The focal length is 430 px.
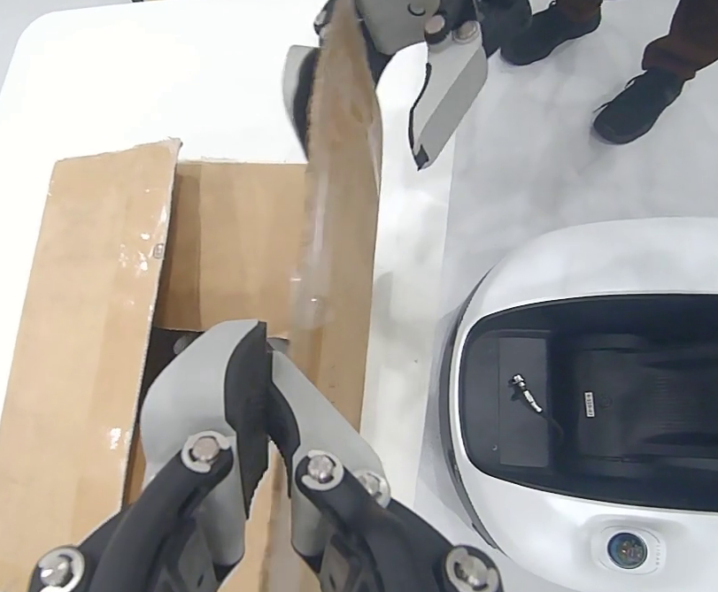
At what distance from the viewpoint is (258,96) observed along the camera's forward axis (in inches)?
19.93

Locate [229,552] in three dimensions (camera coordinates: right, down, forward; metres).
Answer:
(-0.028, 0.058, 0.086)

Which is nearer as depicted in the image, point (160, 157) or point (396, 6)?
point (396, 6)

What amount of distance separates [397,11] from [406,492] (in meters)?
0.35

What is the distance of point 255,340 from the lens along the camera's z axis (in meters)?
0.11

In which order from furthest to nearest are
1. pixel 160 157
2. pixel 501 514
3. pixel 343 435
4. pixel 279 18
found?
pixel 501 514 > pixel 279 18 > pixel 160 157 > pixel 343 435

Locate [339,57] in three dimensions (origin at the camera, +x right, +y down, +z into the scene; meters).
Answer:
(-0.009, -0.101, 0.193)

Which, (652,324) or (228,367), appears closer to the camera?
(228,367)

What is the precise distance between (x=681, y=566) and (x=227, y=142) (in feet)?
2.61

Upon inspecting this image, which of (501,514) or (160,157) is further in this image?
(501,514)

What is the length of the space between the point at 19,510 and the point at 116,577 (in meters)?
0.26

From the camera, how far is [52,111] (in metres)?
0.51

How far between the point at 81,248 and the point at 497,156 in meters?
1.11

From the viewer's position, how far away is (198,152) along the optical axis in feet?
1.59

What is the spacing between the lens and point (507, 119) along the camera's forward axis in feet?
4.04

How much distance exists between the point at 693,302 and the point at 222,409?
801 mm

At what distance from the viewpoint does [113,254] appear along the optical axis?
263 mm

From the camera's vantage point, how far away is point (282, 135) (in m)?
0.49

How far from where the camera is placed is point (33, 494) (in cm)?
21.8

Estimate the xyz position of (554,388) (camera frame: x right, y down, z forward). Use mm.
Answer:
(335, 161, 788)

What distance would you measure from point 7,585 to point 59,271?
0.704 feet

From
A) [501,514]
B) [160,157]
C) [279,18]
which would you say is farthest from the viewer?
[501,514]

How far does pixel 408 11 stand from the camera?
8.71 inches
